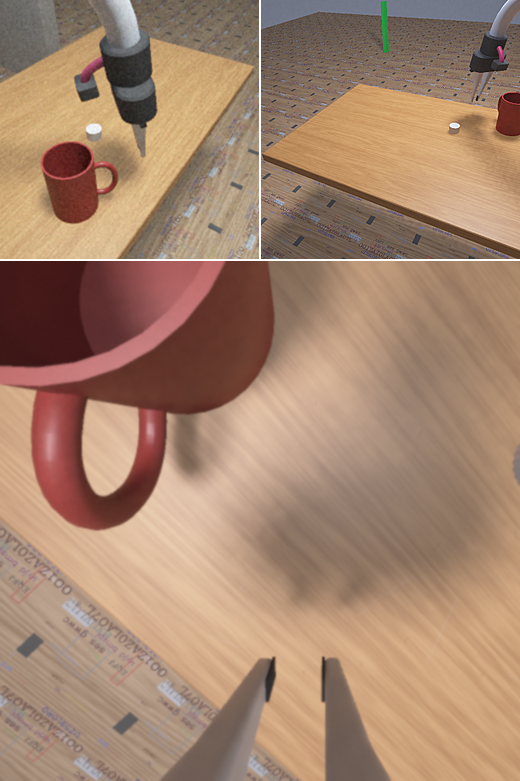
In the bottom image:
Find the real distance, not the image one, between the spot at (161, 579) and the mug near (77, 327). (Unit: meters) 0.110 m.
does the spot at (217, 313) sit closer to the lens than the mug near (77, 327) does Yep.
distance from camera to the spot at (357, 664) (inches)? 8.3 in.
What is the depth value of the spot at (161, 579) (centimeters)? 21.0 cm.
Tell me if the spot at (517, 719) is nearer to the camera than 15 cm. Nope.
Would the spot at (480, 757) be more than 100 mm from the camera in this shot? Yep.
